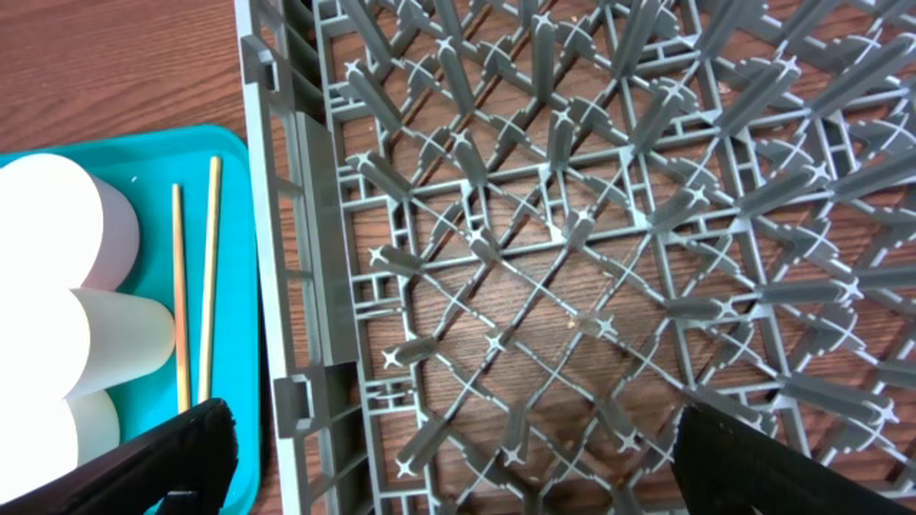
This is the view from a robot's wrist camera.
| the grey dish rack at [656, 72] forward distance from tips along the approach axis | 10.0 in |
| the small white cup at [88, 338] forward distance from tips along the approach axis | 6.0 in |
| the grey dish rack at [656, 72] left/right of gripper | right |
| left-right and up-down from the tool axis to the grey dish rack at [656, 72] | right by 5.1 in and up by 2.2 in |
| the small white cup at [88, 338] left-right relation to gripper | left |
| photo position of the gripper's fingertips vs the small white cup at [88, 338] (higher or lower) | lower |
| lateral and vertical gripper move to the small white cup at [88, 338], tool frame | left by 8.5 in and down by 3.4 in |
